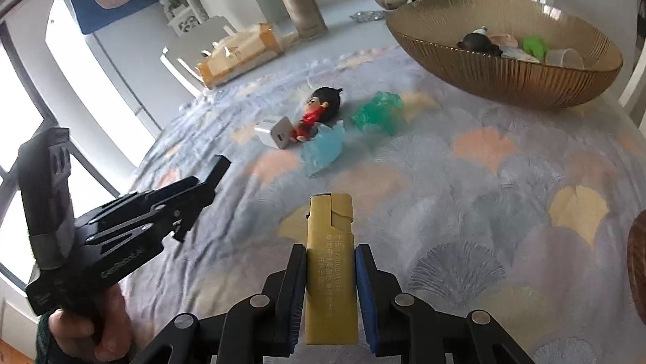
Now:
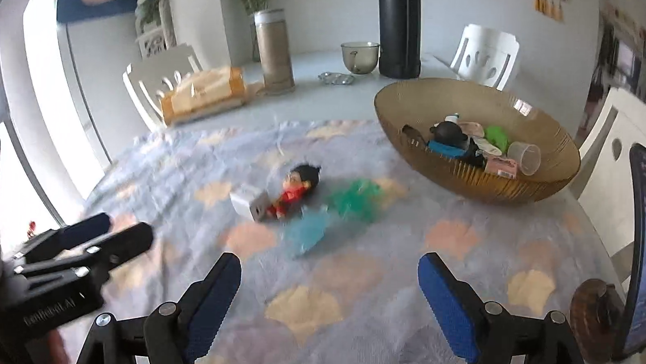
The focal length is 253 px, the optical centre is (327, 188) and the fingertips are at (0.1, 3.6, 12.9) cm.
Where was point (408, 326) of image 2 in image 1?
[424, 242]
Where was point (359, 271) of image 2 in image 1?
[377, 183]
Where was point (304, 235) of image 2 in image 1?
[321, 153]
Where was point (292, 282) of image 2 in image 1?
[308, 199]
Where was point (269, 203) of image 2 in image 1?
[291, 129]
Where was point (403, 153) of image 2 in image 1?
[427, 64]
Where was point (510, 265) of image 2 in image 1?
[554, 178]
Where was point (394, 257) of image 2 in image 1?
[417, 167]
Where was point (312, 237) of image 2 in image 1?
[330, 154]
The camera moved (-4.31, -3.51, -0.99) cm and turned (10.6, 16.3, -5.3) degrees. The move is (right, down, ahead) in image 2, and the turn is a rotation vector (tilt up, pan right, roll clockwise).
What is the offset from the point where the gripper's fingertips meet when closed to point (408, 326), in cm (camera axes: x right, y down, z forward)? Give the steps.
In image 1: (424, 242)
Lens distortion: too large to triangulate
Depth ≈ 15.1 cm
Right of the camera ≈ 5.7 cm
Down from the camera ≈ 9.6 cm
Offset = (right, down, depth) - fingertips = (5.7, 9.6, 15.1) - (0.1, 3.6, 12.9) = (5.6, 6.0, 2.2) cm
Between the fingers? no
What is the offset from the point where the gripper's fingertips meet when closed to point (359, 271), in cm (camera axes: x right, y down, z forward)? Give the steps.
In image 1: (377, 183)
Lens distortion: small
Corrected for the turn = (377, 183) rotated by (-10.6, -16.3, 5.3) degrees = (302, 231)
Disparity in x = 302 - 359 = -57 px
Pixels from centre = 302 - 327 = -25 px
Depth = (focal length · move right - pixels from centre · move ahead) / disparity = (253 · (-4.31) - (-25) · (-0.99)) / (-57) = (-1090.43 - 24.75) / (-57) = -1115.18 / (-57) = 19.6 cm
Right of the camera ≈ 2.6 cm
Down from the camera ≈ 6.7 cm
Offset = (right, down, depth) - fingertips = (2.6, 6.7, 19.6) - (0.1, 3.6, 12.9) = (2.5, 3.1, 6.7) cm
Between the fingers? no
